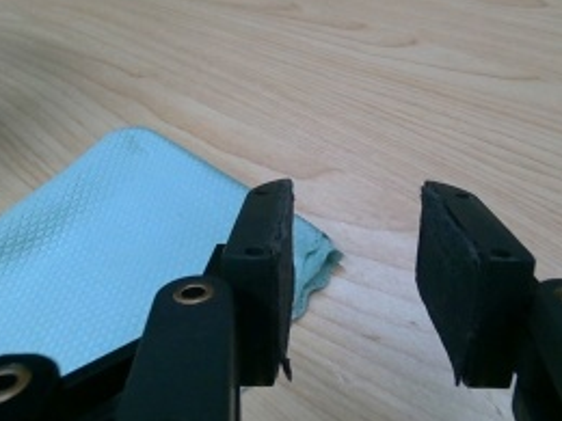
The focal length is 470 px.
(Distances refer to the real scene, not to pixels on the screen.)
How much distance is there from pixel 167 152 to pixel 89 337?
3.31 inches

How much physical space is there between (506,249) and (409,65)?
18.5 cm

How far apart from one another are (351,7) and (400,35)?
4.2 cm

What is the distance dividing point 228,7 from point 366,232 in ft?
0.63

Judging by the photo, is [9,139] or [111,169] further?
[9,139]

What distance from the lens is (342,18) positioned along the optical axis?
26.9 centimetres

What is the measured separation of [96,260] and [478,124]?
0.17 m

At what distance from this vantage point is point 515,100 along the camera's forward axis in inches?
8.12

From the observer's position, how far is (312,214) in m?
0.19

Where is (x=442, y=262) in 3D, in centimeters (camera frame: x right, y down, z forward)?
(3.0, 1.0, 8.5)

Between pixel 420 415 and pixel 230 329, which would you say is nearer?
pixel 230 329

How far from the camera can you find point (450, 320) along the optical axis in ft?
0.27

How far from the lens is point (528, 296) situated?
69mm

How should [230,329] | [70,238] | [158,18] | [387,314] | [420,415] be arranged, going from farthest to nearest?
[158,18] → [70,238] → [387,314] → [420,415] → [230,329]

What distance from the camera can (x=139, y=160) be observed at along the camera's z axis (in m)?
0.21

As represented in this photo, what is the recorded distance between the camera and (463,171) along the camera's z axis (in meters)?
0.19

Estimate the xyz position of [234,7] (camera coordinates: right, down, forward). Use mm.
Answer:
(-29, -128, 297)

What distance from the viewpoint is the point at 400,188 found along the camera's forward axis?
189 millimetres

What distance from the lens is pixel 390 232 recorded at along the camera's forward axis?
177mm

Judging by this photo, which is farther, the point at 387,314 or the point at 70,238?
the point at 70,238

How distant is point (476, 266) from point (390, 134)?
14.5 centimetres

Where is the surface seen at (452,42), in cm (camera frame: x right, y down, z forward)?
(9.1, -8.9, 23.9)

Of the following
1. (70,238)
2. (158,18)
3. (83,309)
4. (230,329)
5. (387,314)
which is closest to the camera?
(230,329)
